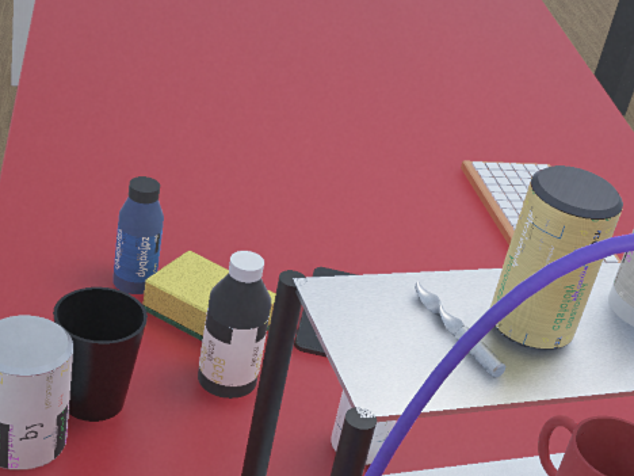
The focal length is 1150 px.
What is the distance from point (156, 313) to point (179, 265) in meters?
0.056

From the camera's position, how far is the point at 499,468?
1044mm

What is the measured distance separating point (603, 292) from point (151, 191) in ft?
1.490

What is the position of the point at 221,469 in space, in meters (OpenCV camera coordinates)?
(-0.082, 0.200, 0.992)

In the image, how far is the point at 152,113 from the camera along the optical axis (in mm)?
1505

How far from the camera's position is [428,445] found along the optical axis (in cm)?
106.2

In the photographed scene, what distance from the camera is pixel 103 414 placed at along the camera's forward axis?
1013mm

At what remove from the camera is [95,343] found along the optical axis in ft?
3.127

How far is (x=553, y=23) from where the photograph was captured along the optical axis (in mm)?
2050

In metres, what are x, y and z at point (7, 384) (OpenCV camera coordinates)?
(-0.239, 0.113, 0.899)

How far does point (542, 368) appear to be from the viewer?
0.810 m

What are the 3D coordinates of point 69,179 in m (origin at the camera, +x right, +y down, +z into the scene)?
(-0.284, -0.067, 1.337)

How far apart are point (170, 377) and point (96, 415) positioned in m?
0.092

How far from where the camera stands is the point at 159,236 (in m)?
1.154

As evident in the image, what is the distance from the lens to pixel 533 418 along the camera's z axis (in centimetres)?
112.1
